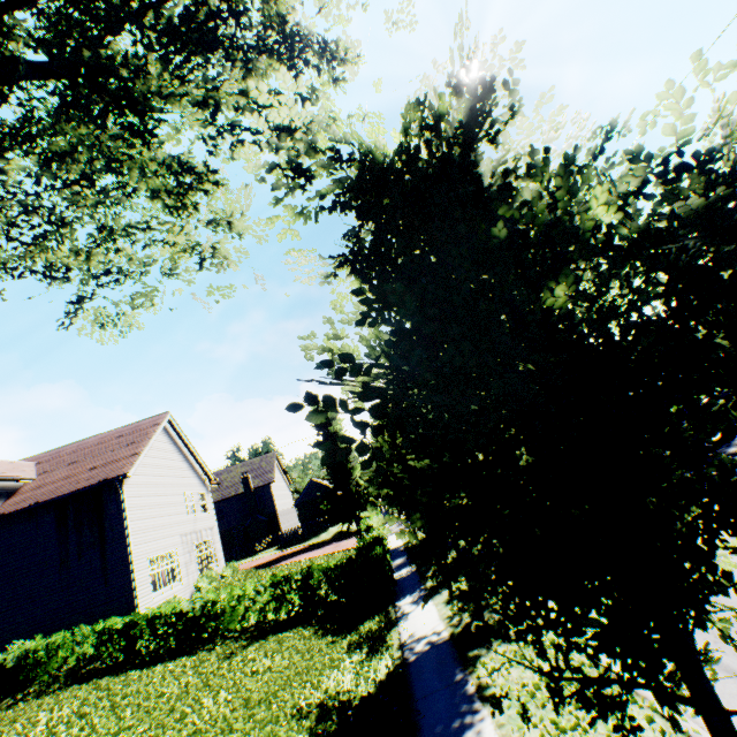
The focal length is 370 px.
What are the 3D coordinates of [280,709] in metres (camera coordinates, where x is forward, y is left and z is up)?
(7.59, 1.82, -7.04)

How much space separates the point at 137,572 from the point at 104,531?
2613mm

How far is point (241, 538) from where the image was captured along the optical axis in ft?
142

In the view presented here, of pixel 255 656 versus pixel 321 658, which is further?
pixel 255 656

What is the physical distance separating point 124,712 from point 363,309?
456 inches

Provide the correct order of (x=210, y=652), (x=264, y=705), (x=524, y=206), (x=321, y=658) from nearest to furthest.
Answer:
(x=524, y=206) → (x=264, y=705) → (x=321, y=658) → (x=210, y=652)

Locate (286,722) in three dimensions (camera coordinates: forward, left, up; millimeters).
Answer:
(7125, 1592, -6847)

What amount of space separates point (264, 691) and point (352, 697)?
8.56 feet

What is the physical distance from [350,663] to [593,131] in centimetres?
1108

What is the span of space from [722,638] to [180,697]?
11483 millimetres

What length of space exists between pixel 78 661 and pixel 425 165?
1862cm

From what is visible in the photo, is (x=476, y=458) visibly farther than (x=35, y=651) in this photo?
No

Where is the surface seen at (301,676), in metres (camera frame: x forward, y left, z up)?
(8.80, 1.61, -7.35)

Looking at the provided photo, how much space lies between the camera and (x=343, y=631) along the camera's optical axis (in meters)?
11.0

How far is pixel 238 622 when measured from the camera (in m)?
13.0

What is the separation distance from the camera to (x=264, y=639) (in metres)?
11.9

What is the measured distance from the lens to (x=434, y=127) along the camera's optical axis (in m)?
2.94

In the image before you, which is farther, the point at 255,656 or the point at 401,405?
the point at 255,656

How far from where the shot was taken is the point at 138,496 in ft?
63.6

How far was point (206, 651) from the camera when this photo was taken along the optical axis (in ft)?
39.6

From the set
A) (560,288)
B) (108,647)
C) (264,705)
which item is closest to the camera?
(560,288)

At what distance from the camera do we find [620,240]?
316cm

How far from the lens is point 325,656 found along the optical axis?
376 inches
